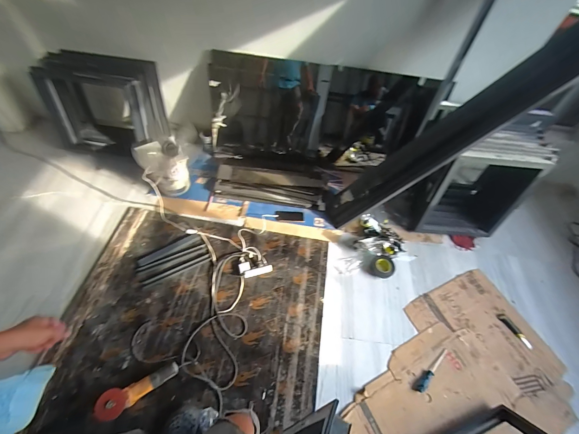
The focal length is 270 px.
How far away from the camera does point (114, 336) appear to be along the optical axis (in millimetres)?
1222

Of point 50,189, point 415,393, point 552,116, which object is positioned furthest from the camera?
point 50,189

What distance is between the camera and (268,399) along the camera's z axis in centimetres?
115.4

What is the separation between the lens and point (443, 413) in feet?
3.907

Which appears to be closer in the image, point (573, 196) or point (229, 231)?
point (229, 231)

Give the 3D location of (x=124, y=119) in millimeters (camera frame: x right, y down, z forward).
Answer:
(-1255, -738, 2040)

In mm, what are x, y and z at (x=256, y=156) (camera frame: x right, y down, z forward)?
(-256, -468, 2076)

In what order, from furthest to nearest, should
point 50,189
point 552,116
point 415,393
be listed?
1. point 50,189
2. point 552,116
3. point 415,393

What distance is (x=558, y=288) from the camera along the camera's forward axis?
1611 millimetres

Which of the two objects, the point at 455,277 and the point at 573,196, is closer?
the point at 455,277

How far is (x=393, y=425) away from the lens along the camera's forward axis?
3.760 feet

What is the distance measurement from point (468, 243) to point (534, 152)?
1.940 feet

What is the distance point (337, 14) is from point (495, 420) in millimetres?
1985

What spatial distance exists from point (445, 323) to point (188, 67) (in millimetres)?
2129

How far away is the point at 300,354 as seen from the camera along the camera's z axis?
4.138 ft

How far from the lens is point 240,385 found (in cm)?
118.1

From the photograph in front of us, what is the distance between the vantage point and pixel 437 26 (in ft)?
4.637

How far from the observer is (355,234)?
1.651m

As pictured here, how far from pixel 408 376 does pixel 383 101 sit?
1.724 m

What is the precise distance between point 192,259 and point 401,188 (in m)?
1.179

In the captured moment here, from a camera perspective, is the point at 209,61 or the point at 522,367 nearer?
the point at 522,367

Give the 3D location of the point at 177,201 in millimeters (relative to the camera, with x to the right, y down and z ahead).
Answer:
(-706, -98, 1701)

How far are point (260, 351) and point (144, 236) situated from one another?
0.903m
